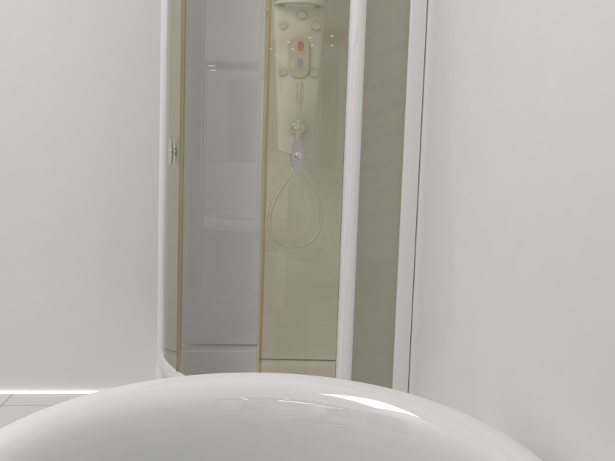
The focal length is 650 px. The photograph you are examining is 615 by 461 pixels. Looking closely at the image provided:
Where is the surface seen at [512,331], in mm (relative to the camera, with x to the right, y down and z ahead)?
(429, 212, 1376)

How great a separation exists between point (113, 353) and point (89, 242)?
1.71ft

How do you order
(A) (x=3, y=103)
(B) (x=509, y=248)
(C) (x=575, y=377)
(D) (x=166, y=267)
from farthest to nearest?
(A) (x=3, y=103) → (D) (x=166, y=267) → (B) (x=509, y=248) → (C) (x=575, y=377)

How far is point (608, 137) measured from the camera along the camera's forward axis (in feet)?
3.35

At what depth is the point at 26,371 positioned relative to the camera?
2.98 metres

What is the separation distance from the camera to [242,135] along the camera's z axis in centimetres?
292

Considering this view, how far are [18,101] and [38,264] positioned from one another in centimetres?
72

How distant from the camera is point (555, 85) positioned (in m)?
1.20

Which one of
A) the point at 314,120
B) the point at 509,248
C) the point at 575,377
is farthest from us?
the point at 314,120

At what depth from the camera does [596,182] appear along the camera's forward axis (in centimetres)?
105

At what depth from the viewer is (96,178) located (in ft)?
9.53

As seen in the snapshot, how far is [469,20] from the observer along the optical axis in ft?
5.51

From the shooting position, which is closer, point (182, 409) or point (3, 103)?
point (182, 409)

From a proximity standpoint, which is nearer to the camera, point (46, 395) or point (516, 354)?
point (516, 354)

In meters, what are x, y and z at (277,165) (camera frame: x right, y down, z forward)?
(-0.10, -0.21, 2.10)

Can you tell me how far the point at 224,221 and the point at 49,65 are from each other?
3.34 ft

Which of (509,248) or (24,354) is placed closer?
(509,248)

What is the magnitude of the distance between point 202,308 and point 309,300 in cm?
99

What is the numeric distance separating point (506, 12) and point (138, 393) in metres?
1.12

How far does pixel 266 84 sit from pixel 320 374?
961 millimetres

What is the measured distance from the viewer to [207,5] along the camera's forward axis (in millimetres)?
2835

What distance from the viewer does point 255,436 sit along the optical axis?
134cm

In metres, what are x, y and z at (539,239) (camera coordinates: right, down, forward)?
(0.44, 0.02, 1.26)
